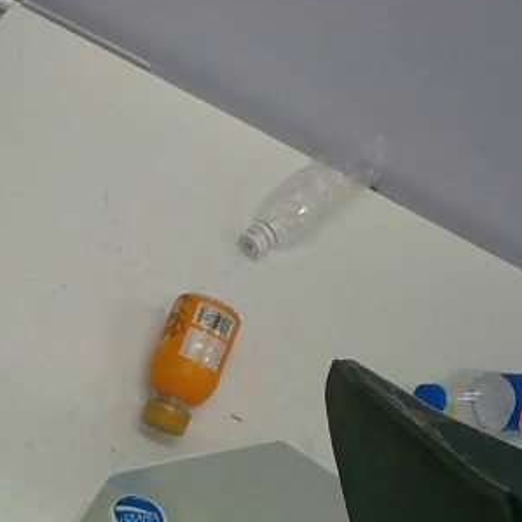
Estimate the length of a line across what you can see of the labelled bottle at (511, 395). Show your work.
Real size ≈ 6.0 cm
Endpoints: (510, 432), (512, 373)
Size in pixels = √((512 − 510)² + (432 − 373)²) = 59 px
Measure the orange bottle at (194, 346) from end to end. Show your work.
Real size ≈ 12.1 cm
Endpoints: (161, 430), (213, 298)
Size in pixels = √((213 − 161)² + (430 − 298)²) = 142 px
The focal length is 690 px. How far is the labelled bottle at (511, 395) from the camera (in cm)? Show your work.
Depth = focal length × real size ÷ size in pixels = 690 × 6.0 ÷ 59 = 70.2 cm
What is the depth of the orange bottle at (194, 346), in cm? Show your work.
Depth = focal length × real size ÷ size in pixels = 690 × 12.1 ÷ 142 = 58.8 cm
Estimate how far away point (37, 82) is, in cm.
73.6
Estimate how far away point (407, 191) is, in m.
0.84
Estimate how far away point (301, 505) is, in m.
0.35
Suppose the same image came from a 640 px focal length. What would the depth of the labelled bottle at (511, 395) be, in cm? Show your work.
Depth = focal length × real size ÷ size in pixels = 640 × 6.0 ÷ 59 = 65.1 cm
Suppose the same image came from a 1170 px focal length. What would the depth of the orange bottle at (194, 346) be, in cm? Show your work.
Depth = focal length × real size ÷ size in pixels = 1170 × 12.1 ÷ 142 = 99.7 cm
